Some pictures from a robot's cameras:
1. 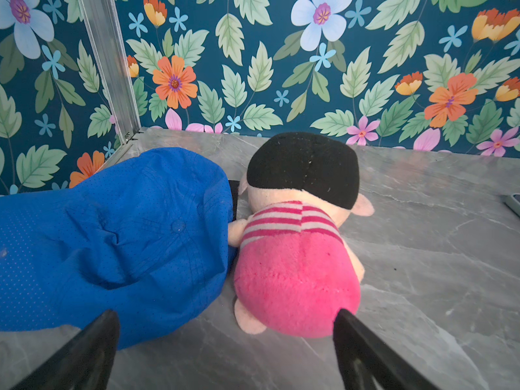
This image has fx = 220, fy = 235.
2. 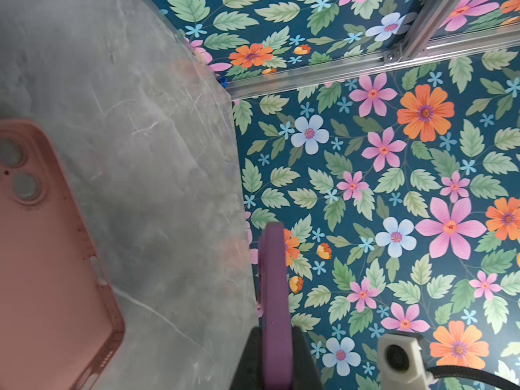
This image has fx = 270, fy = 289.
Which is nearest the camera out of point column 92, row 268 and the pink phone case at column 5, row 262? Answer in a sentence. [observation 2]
The pink phone case at column 5, row 262 is closer to the camera.
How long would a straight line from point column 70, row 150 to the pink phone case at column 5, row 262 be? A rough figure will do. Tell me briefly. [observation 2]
Roughly 75 millimeters.
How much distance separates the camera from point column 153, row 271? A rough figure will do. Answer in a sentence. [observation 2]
It's 260 millimeters away.
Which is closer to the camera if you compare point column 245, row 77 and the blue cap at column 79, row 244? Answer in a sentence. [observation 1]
It's the blue cap at column 79, row 244.
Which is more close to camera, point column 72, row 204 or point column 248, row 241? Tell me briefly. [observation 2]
Should be point column 72, row 204.
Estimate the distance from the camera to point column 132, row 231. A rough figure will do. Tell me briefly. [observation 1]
About 206 millimeters from the camera.
